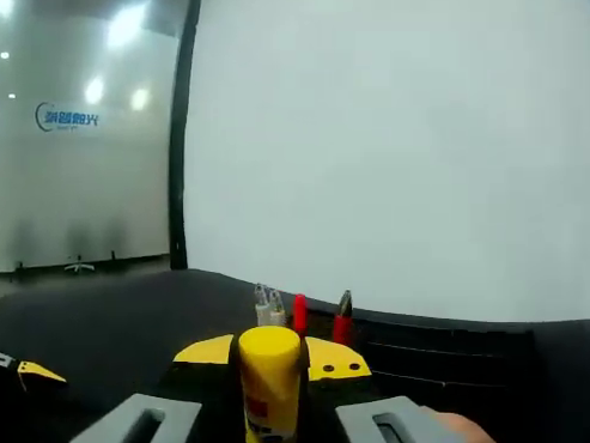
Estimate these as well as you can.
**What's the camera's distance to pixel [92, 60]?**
53.2 centimetres.

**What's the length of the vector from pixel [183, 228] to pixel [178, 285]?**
29.7 centimetres.

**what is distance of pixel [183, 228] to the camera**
85.1 centimetres.

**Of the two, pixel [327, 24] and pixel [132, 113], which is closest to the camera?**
Pixel [327, 24].

